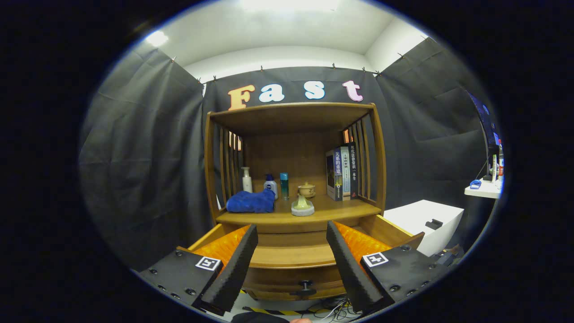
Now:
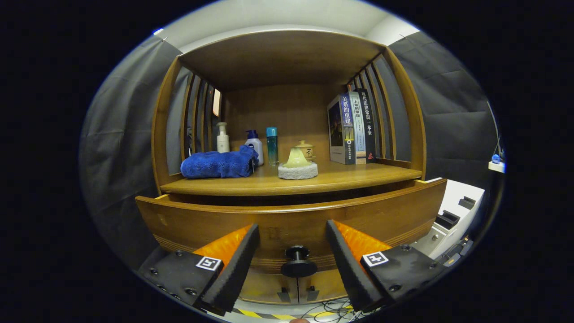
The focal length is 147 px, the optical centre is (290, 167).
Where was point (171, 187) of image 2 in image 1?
[223, 219]
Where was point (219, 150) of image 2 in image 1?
[246, 189]
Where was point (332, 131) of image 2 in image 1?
[328, 174]
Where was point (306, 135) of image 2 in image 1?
[309, 176]
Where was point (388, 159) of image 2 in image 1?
[364, 198]
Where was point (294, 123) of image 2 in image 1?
[300, 166]
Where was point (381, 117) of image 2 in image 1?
[362, 165]
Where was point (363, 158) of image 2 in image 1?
[348, 196]
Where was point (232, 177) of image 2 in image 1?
[262, 213]
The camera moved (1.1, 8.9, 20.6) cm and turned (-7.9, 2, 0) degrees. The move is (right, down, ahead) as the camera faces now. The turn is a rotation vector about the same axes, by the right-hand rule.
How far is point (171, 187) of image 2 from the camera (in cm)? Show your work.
Same point in image 1: (223, 219)
Lens distortion: too large to triangulate
Depth by eye ≈ 22.3 cm
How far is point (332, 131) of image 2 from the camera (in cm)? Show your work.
Same point in image 1: (328, 174)
Lens distortion: too large to triangulate
Depth by eye ≈ 49.7 cm
